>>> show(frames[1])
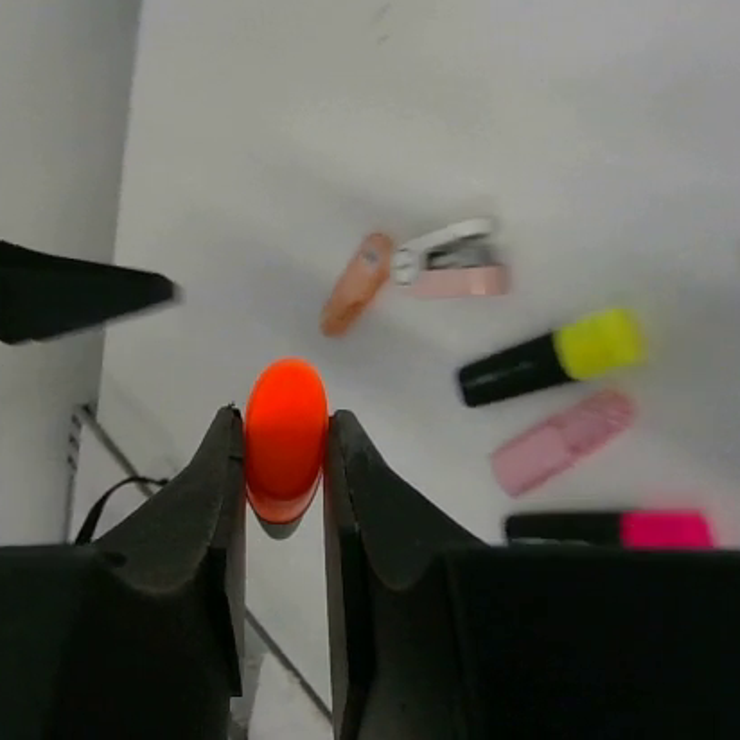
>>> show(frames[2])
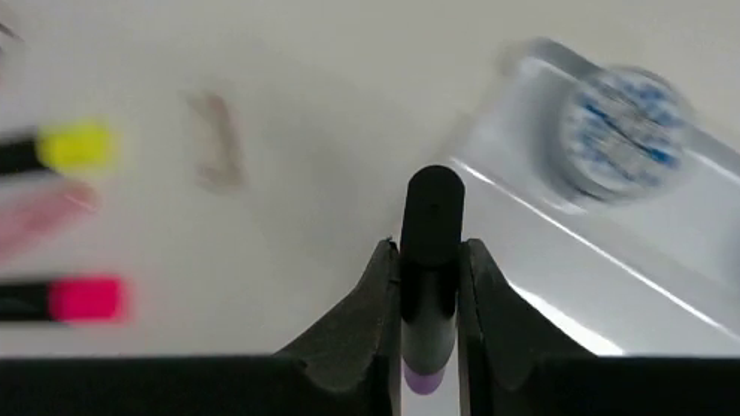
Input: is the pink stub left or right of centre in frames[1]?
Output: Right.
